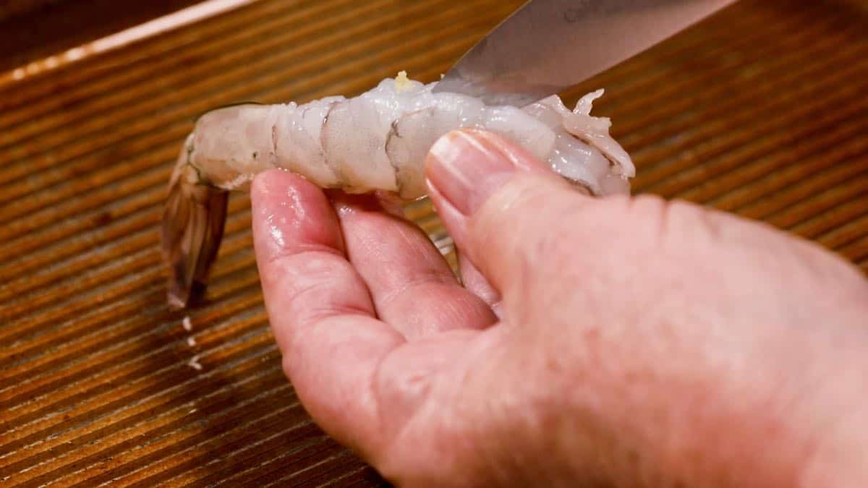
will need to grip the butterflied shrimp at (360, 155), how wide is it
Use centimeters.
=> about 2.1 cm
